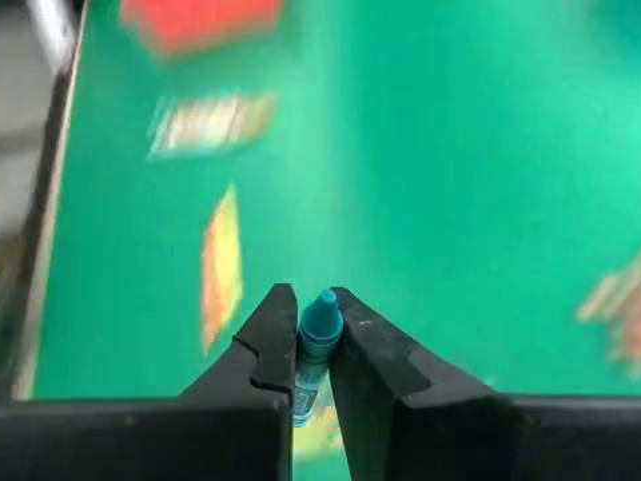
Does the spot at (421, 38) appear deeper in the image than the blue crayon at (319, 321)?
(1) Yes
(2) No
1
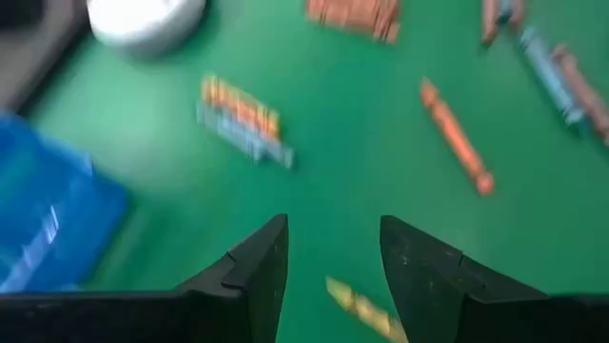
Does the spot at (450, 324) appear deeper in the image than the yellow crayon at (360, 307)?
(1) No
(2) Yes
1
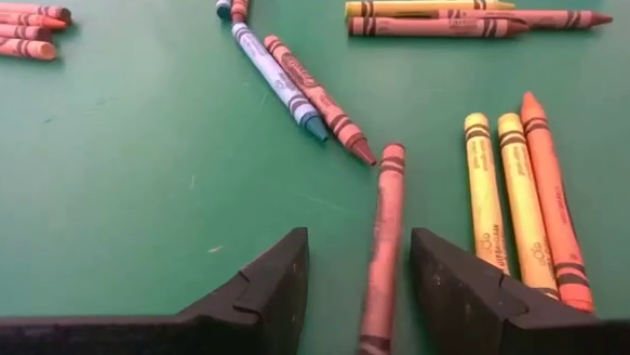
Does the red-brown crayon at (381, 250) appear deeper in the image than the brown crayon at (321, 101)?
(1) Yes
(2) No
2
